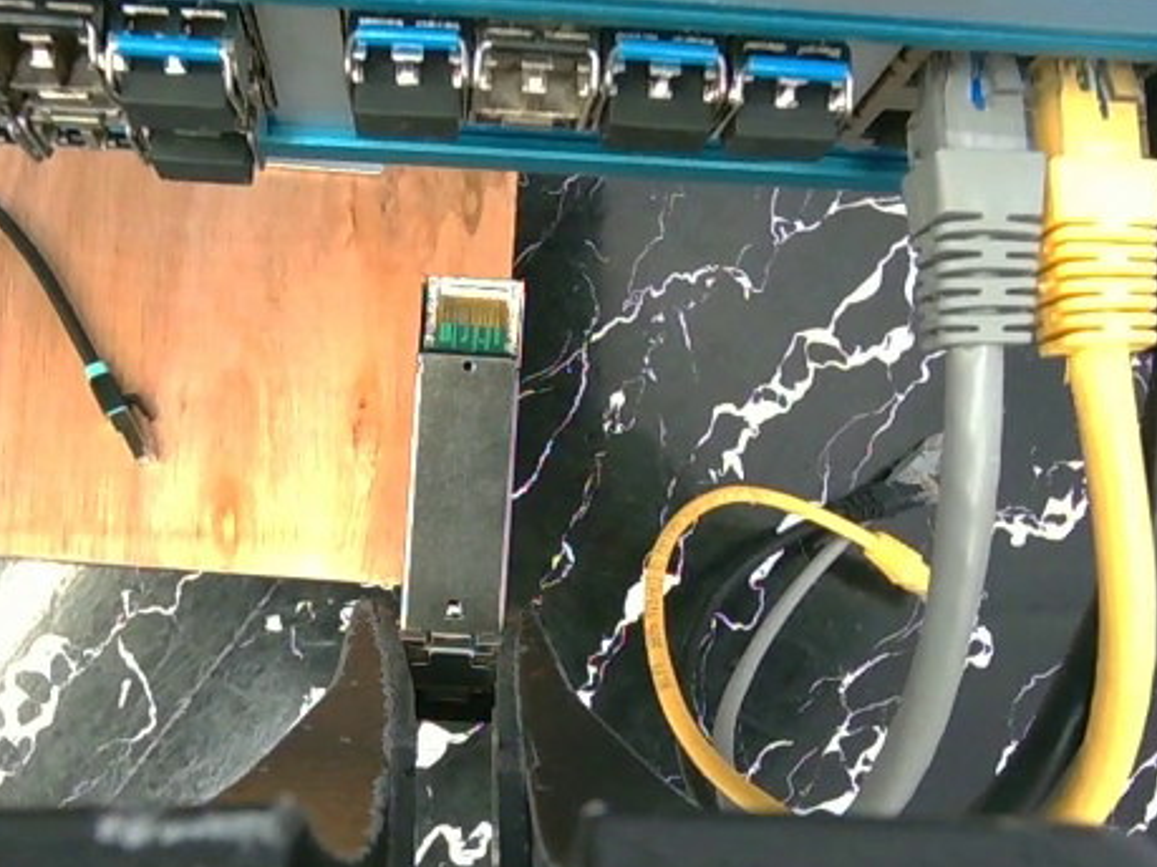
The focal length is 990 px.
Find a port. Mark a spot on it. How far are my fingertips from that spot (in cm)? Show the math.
Where the fingertips would meet: at (459, 633), depth ≈ 14.9 cm
Port: at (538, 76), depth ≈ 10.9 cm
Forward = object depth − fingertip depth = 10.9 − 14.9 = -4.0 cm
Right of the fingertips ≈ 0.9 cm
Down from the fingertips ≈ -6.7 cm
Straight-line distance = √(forward² + right² + down²) = √((-4.0)² + 0.9² + (-6.7)²) = 7.9 cm
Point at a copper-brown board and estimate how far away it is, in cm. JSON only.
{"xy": [255, 306], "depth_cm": 40.6}
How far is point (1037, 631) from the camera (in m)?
0.431
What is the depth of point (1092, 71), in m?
0.114
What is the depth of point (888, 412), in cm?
43.9
